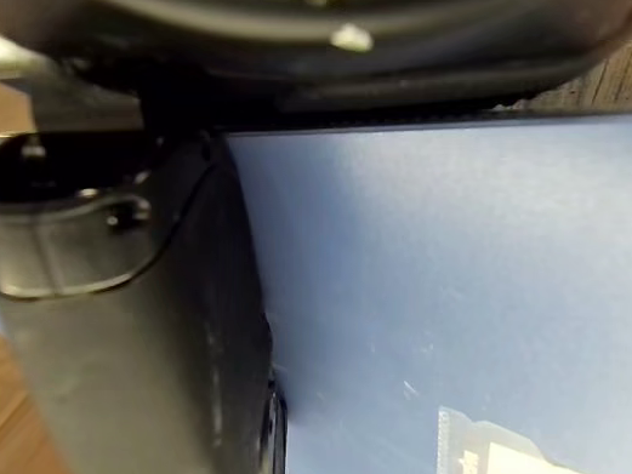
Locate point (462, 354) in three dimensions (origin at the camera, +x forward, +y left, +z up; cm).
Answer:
(7.5, -2.9, -2.3)

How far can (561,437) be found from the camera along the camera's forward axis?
78 millimetres

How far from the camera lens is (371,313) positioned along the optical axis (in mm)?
77

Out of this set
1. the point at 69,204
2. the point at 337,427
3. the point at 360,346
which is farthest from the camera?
the point at 337,427

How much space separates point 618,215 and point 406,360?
0.047 metres

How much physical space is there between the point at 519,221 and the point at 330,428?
8.2cm

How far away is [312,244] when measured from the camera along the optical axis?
72 mm

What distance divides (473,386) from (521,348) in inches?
0.59

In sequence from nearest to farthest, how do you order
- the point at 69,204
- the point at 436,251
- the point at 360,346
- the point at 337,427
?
the point at 69,204 < the point at 436,251 < the point at 360,346 < the point at 337,427

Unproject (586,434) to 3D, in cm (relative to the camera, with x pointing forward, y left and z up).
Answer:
(7.5, -5.2, -3.8)

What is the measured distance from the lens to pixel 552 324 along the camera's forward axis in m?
0.063

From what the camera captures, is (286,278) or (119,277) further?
(286,278)

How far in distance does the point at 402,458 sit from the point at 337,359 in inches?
1.51

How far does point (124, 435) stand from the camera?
57 millimetres

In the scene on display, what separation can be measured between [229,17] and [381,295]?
0.054 meters

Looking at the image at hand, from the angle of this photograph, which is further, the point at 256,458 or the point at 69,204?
the point at 256,458

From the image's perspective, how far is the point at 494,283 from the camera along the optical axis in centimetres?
6.3

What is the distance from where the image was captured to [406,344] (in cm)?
7.8

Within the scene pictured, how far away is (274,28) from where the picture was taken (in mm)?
43

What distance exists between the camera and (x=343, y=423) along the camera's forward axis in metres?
0.104

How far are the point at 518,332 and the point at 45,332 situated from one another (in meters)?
0.074

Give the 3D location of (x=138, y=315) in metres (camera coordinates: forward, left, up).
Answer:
(0.049, 0.024, -0.011)

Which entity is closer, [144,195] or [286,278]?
[144,195]
